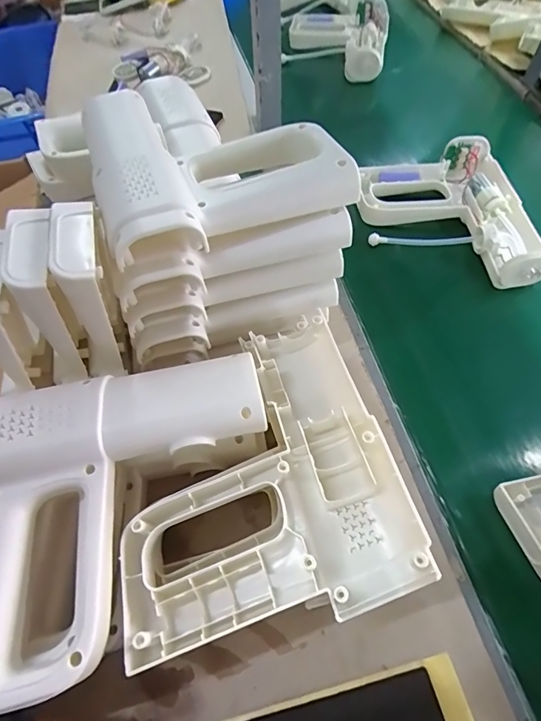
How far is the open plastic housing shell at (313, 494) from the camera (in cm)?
28.9
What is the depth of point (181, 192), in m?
0.31
